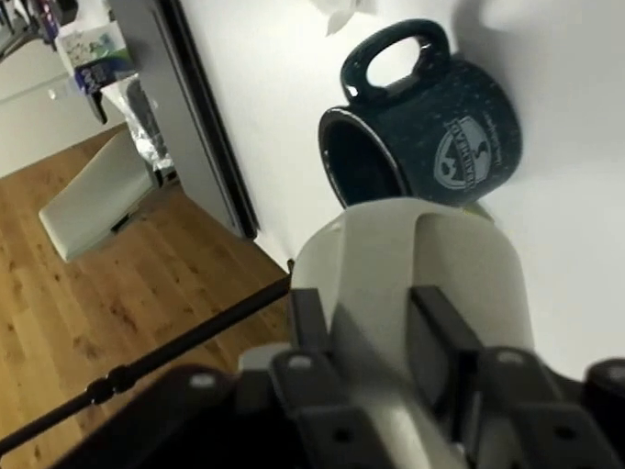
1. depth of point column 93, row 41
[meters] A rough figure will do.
1.18m
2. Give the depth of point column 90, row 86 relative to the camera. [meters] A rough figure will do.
1.12m
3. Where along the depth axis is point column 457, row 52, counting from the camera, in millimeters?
448mm
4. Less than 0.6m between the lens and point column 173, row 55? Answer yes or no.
no
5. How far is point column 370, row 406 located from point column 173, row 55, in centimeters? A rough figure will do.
79cm
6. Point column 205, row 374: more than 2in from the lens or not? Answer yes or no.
yes
